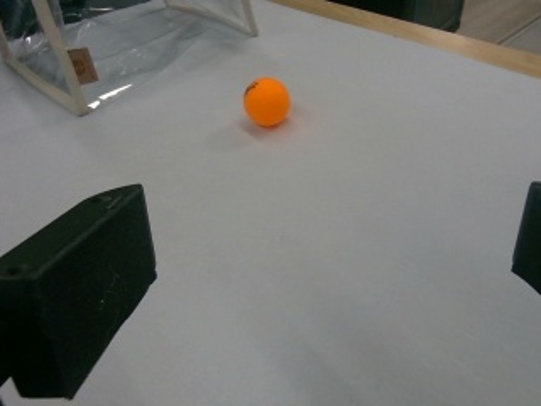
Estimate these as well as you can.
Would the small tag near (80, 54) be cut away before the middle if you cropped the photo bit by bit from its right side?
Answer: no
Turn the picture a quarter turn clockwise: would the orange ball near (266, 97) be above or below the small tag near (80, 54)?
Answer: below
